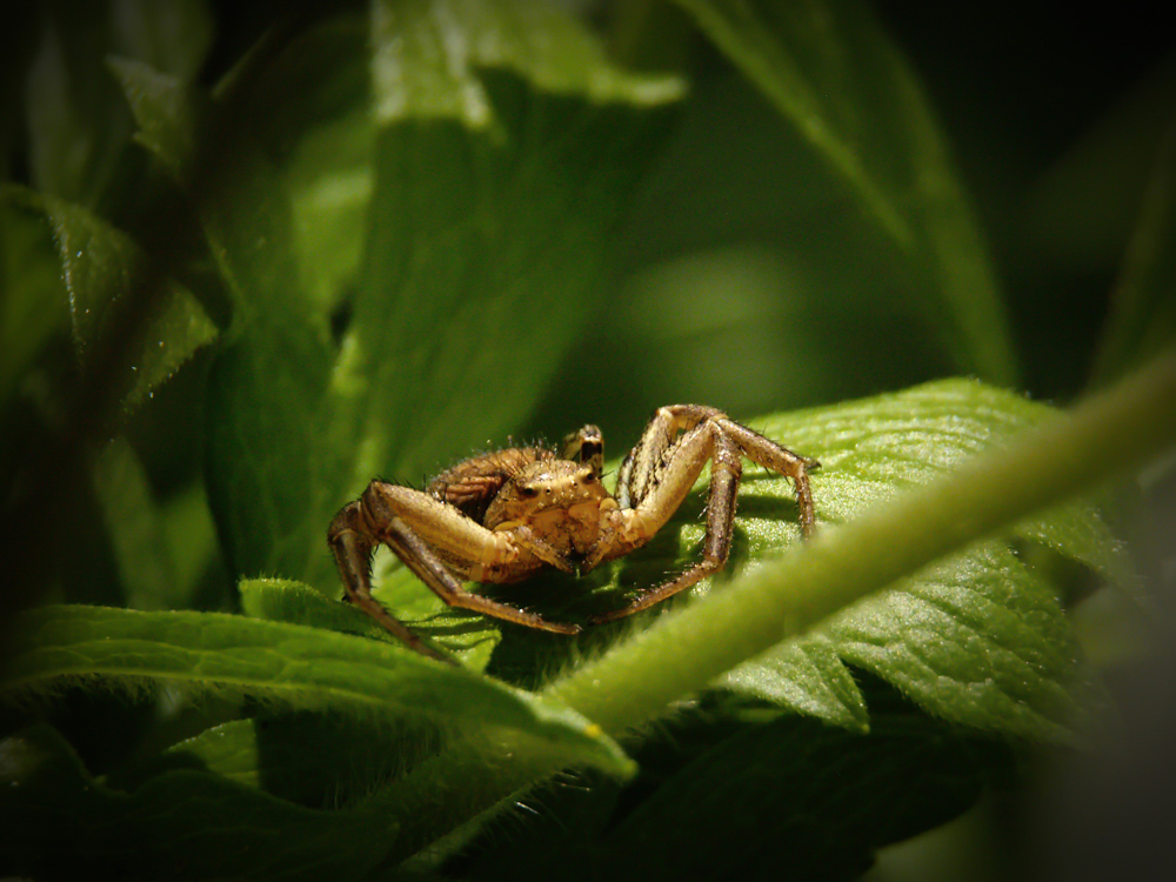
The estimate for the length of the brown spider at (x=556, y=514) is 1.2 cm.
